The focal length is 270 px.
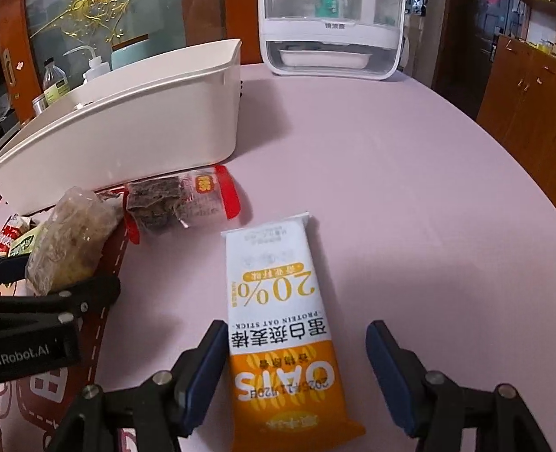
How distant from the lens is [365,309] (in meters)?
0.13

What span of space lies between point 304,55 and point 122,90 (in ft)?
1.02

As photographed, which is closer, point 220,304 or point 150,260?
point 220,304

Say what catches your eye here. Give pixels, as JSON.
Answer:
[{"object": "white appliance", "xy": [332, 17]}]

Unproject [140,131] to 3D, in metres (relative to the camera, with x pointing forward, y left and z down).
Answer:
(0.182, 0.110, -0.078)

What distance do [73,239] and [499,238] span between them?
298mm

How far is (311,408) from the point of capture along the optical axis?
0.08 meters

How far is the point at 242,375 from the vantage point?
9.1 centimetres

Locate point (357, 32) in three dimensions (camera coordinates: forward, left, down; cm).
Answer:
(34.1, -12.2, -33.0)

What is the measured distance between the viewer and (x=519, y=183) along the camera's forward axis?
0.675 ft

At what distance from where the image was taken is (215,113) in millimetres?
185

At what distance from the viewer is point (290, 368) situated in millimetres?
90

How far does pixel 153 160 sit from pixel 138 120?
0.04m

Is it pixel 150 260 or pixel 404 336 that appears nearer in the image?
pixel 404 336

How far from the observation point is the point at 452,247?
150mm

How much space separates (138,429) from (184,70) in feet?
1.42

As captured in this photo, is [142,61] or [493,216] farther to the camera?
[142,61]

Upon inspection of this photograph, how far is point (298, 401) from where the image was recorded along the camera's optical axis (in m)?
0.08
